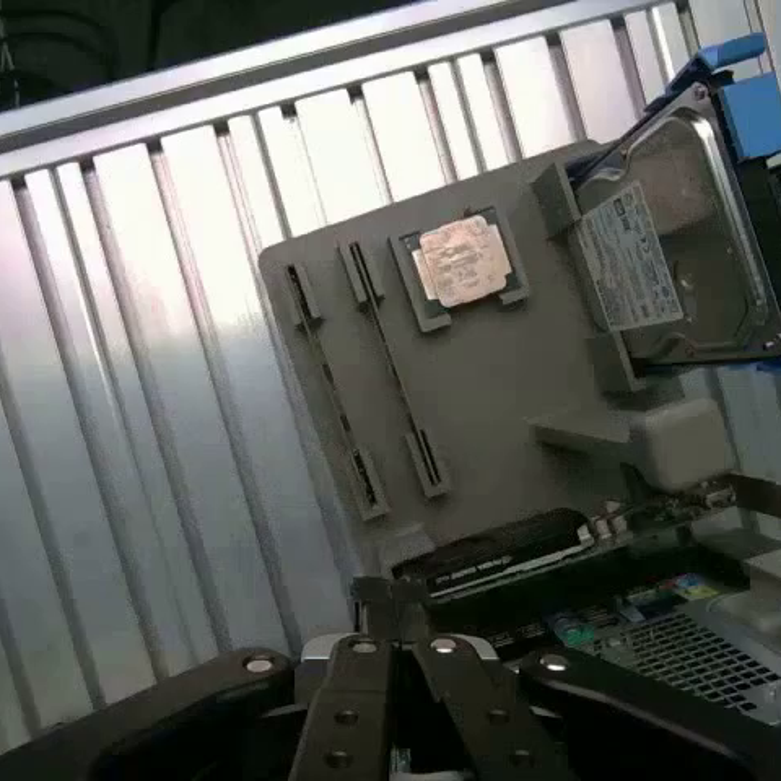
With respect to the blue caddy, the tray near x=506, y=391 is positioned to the left in the frame.
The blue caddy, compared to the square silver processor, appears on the right side in the image.
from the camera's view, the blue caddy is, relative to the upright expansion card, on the right.
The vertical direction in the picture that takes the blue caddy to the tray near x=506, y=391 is down.
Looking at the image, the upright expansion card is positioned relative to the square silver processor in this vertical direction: down.
